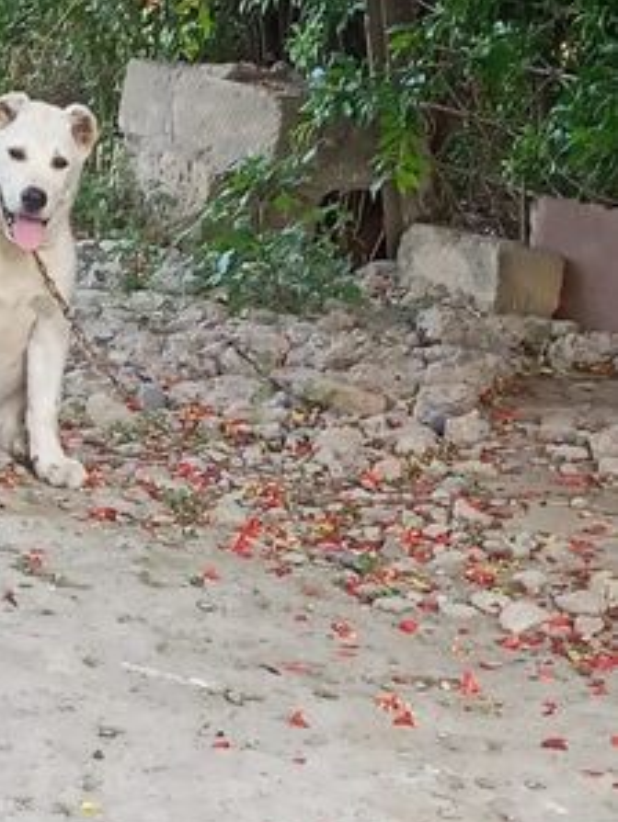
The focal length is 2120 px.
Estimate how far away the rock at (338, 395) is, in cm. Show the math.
Edge pixels: (289, 380), (388, 410)
Actual size ≈ 21.2 cm
Size in the image = √((388 − 289)² + (410 − 380)²) = 103 px
Depth = focal length × actual size ÷ size in the image = 2120 × 21.2 ÷ 103 = 436.3 cm
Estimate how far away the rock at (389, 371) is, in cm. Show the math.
Edge pixels: (347, 375), (421, 375)
Actual size ≈ 15.6 cm
Size in the image = 421 − 347 = 74 px
Depth = focal length × actual size ÷ size in the image = 2120 × 15.6 ÷ 74 = 446.9 cm
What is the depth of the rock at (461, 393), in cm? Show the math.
Edge pixels: (485, 362), (424, 425)
Actual size ≈ 18.1 cm
Size in the image = √((485 − 424)² + (425 − 362)²) = 88 px
Depth = focal length × actual size ÷ size in the image = 2120 × 18.1 ÷ 88 = 436.0 cm
